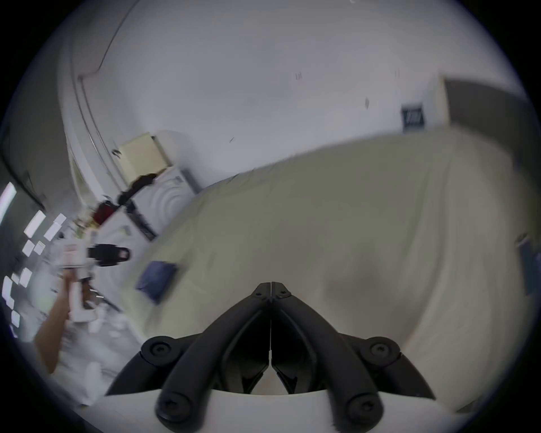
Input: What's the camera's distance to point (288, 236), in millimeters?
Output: Around 421 mm.
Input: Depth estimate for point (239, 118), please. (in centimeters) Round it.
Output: Estimated at 101 cm.
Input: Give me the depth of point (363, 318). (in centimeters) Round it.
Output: Point (363, 318) sits about 20 cm away.
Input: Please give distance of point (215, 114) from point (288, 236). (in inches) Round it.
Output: Straight line: 45 in.
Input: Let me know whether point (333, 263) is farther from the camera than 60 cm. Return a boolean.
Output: false
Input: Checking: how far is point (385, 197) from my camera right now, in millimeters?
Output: Looks like 363 mm.
